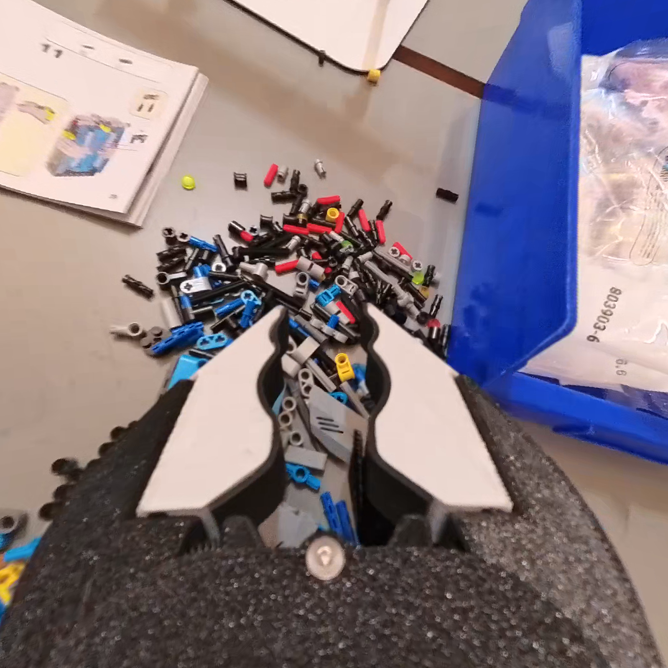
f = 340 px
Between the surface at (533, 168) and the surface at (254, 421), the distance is 7 inches.
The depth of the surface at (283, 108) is 10 inches.
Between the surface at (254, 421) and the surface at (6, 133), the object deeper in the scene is the surface at (6, 133).
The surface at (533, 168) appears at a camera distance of 7 inches.
